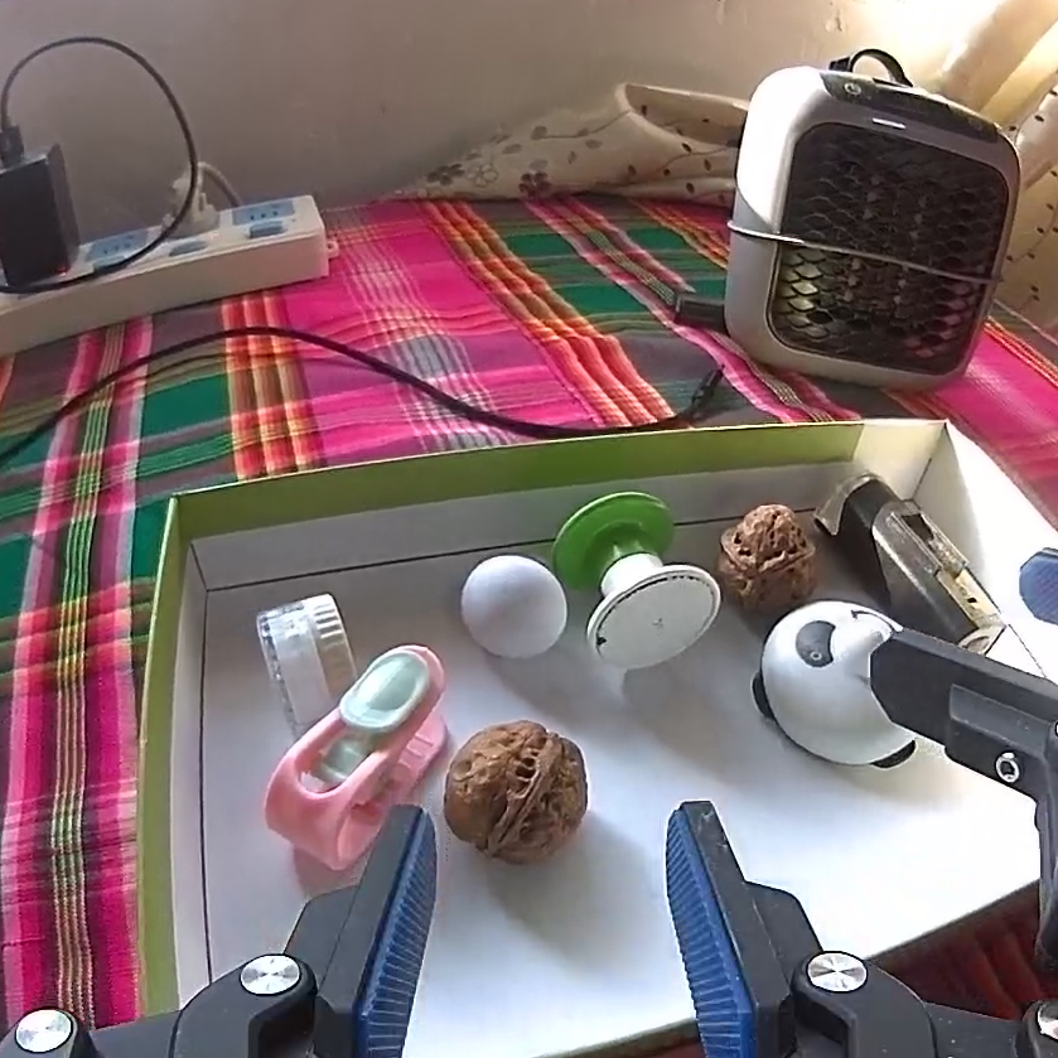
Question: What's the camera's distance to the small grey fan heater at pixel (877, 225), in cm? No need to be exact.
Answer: Somewhere near 25 cm.

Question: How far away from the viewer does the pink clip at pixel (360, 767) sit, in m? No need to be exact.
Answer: It's roughly 0.15 m from the lens.

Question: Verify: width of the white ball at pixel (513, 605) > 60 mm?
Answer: no

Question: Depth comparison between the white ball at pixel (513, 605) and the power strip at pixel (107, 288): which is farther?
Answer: The power strip is farther.

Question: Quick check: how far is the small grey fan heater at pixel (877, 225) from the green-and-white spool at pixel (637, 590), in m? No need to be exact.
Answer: It's about 0.20 m.

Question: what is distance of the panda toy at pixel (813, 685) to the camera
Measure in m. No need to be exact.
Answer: 0.18 m from the camera.

